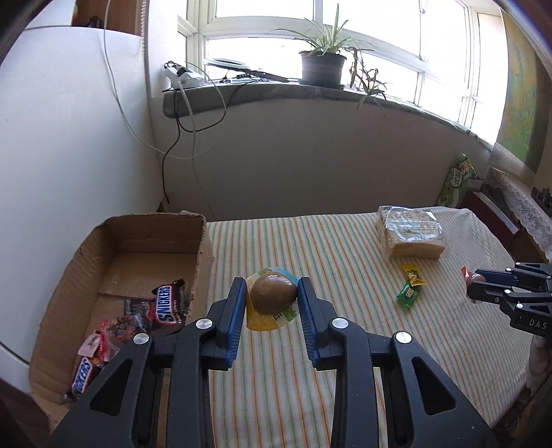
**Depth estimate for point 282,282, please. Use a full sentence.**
Point 282,282 is at a depth of 4.6 in.

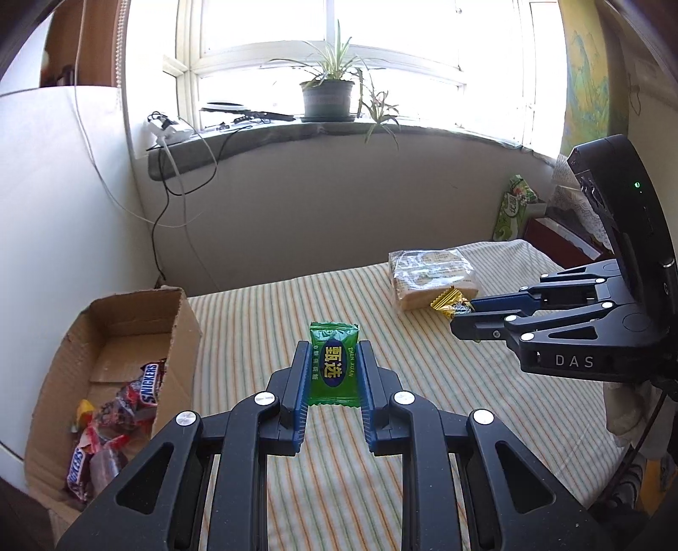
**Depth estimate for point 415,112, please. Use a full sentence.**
Point 415,112 is at a depth of 50.1 in.

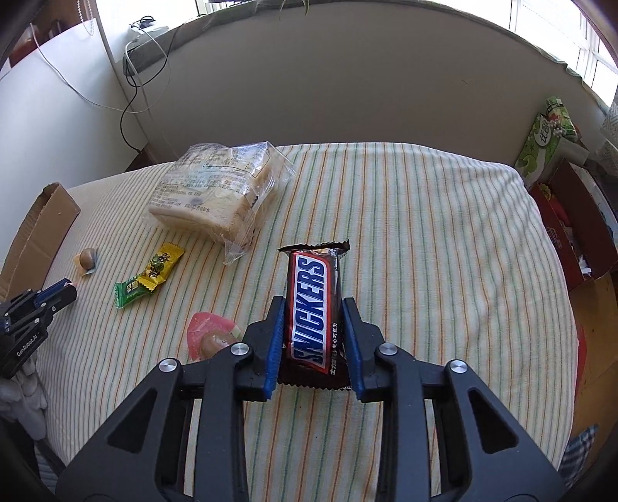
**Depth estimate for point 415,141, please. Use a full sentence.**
Point 415,141 is at a depth of 21.0 in.

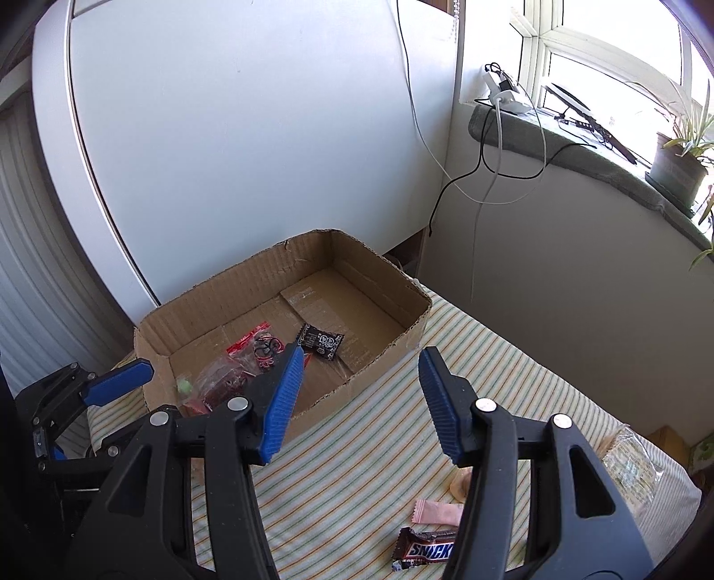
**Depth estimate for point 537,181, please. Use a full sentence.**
Point 537,181 is at a depth of 16.5 in.

